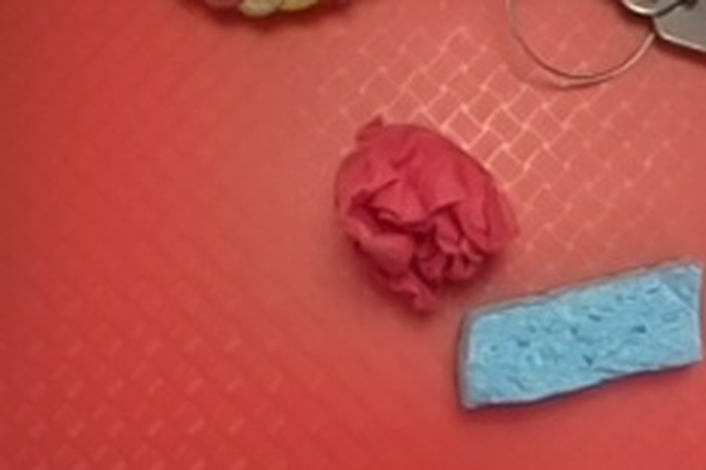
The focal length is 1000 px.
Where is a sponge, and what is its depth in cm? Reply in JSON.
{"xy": [586, 332], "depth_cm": 26.7}
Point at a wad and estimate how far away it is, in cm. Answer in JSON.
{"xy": [422, 210], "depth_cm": 24.9}
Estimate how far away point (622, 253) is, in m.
0.290
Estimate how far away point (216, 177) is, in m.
0.289
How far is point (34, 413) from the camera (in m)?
0.284
